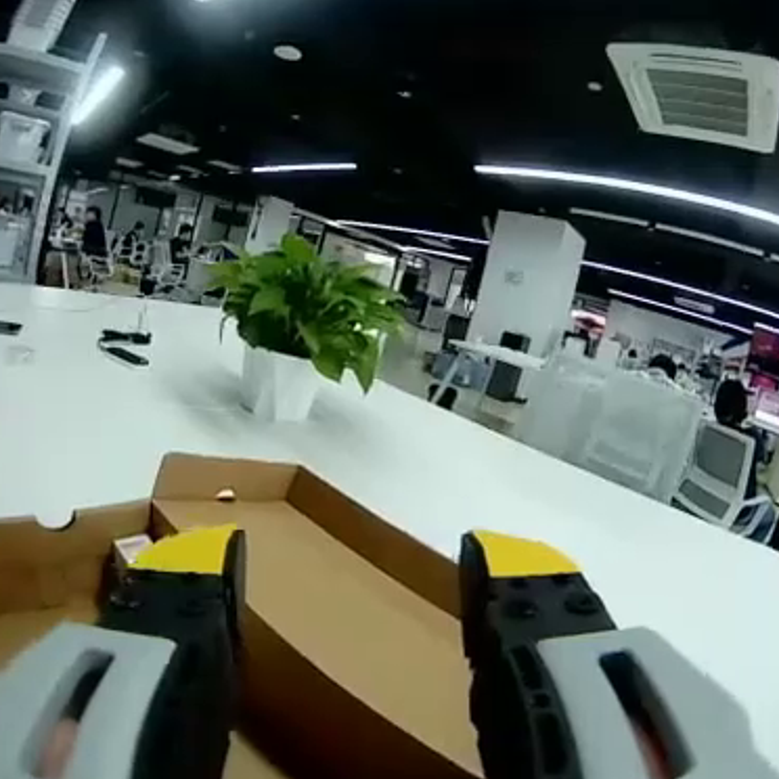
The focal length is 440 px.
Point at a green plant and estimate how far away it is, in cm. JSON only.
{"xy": [315, 308], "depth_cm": 71.9}
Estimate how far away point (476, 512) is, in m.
0.59
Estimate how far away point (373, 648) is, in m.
0.21
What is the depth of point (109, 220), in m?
5.27
